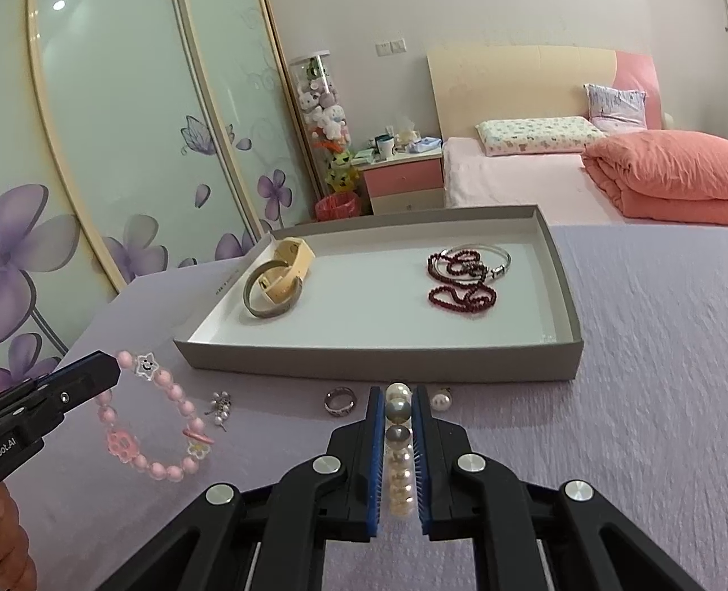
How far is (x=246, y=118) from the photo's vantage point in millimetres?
1553

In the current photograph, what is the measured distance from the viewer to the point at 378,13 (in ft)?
5.208

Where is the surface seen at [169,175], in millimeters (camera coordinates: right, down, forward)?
(-747, -456, 1121)

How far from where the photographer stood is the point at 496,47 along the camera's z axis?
5.022ft

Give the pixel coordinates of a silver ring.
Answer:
[340, 400]

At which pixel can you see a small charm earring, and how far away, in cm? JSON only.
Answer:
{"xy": [220, 406], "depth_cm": 25.1}

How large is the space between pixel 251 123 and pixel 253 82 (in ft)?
0.903

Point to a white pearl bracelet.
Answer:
(399,451)

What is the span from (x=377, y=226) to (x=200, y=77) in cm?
140.0

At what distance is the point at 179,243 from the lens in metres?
1.175

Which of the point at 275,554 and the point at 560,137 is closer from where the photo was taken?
the point at 275,554

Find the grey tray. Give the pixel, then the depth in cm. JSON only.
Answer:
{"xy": [377, 364], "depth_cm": 22.0}

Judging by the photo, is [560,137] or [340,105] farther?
[340,105]

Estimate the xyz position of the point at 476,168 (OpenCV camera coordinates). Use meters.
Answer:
(0.495, -0.580, 1.440)

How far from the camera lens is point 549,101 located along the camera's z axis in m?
1.613

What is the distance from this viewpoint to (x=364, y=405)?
0.223m

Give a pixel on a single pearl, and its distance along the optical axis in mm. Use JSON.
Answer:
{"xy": [440, 398], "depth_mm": 202}

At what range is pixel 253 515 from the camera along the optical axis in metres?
0.066

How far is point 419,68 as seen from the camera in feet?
5.783

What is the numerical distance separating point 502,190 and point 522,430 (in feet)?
3.971

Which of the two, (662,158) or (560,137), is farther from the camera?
(560,137)

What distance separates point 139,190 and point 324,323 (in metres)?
1.082
